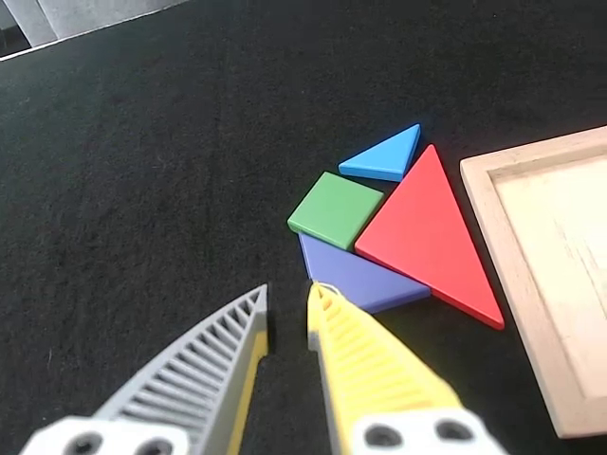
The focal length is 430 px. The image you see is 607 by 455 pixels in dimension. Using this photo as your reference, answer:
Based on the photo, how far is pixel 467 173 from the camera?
0.667ft

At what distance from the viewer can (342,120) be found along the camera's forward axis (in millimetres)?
253

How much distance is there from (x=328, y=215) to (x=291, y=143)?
0.068 m

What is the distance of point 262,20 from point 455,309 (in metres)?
0.261

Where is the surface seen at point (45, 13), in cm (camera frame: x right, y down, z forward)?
(-29.6, -24.9, 51.6)

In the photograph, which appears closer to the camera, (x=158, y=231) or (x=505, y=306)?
(x=505, y=306)

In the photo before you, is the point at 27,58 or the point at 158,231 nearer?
the point at 158,231

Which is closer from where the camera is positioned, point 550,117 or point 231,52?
point 550,117

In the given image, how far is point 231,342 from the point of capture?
0.107m

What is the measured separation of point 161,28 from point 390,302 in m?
0.304

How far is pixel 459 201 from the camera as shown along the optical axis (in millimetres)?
204

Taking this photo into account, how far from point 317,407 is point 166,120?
0.212m

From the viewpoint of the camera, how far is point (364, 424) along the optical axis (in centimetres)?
7.7

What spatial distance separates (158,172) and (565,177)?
8.67 inches

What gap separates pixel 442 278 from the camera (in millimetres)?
179

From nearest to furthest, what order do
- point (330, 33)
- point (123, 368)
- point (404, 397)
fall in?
1. point (404, 397)
2. point (123, 368)
3. point (330, 33)

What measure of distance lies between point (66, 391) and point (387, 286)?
0.160 m

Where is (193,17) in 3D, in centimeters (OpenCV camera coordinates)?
(-8.3, -16.9, 35.7)

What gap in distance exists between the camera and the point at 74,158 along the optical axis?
0.982 ft

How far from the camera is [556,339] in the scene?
6.22 inches

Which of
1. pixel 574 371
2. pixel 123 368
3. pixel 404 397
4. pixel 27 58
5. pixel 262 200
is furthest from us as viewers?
pixel 27 58

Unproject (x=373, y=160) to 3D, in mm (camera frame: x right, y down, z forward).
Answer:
(41, -32, 222)

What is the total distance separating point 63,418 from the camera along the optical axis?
20.1 cm
